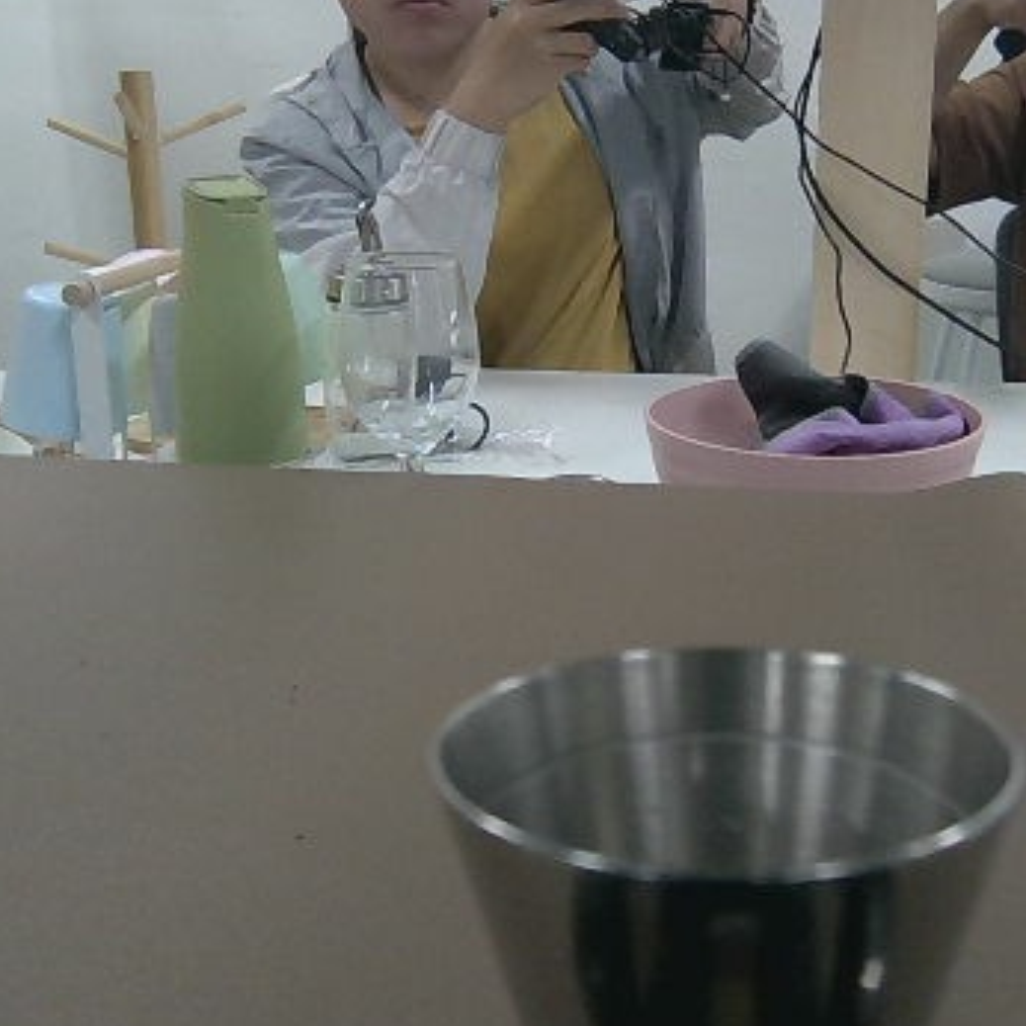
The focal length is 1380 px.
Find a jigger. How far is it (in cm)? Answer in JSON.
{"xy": [725, 849], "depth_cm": 21.4}
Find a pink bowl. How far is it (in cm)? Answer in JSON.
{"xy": [698, 455], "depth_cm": 73.8}
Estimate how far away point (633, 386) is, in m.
1.286
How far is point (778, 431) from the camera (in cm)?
81.3
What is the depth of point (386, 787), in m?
0.385
